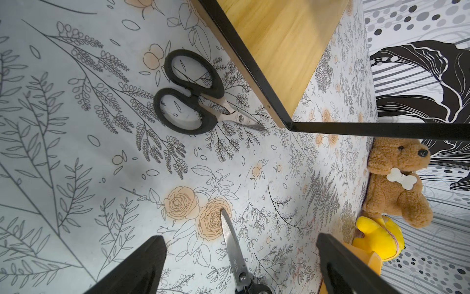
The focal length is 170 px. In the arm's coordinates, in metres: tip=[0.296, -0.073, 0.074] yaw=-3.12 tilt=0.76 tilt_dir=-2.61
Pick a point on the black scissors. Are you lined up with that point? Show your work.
Black scissors: pixel (211, 116)
Where the gripper would land, going straight down: (190, 203)
Error right in the image ≈ 0.018 m
Error up in the image ≈ 0.070 m
Image right, in the arm's axes = (cos(yaw), sin(yaw)) = (cos(-3.12), sin(-3.12)) = (-1.000, -0.022)
Image up, in the arm's axes = (-sin(yaw), cos(yaw)) = (0.022, -1.000)
Move = error right * image right + error up * image up = 0.018 * (-1.000, -0.022) + 0.070 * (0.022, -1.000) = (-0.016, -0.070) m
New position = tip + move = (0.296, -0.073) + (-0.016, -0.070) = (0.280, -0.143) m
Length of the move = sqrt((-0.016)^2 + (-0.070)^2) = 0.072 m
Lined up (within 0.02 m)? 0.072 >= 0.02, so no
